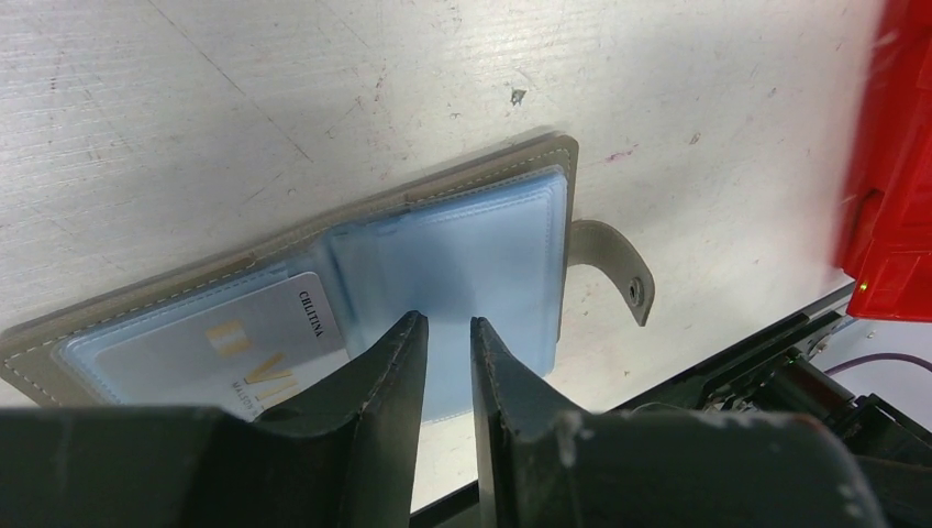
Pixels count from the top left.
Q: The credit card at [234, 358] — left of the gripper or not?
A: yep
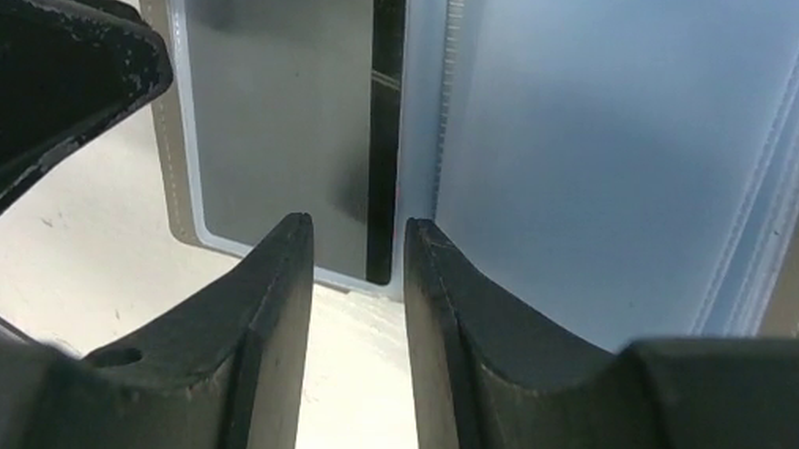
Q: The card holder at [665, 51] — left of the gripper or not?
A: nope
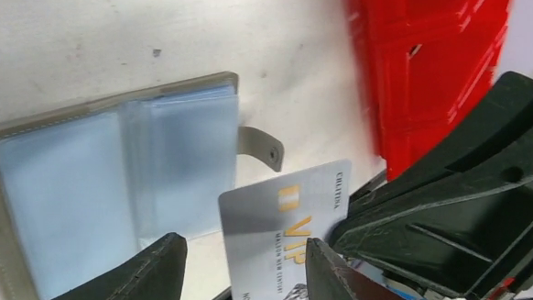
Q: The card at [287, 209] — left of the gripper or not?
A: nope
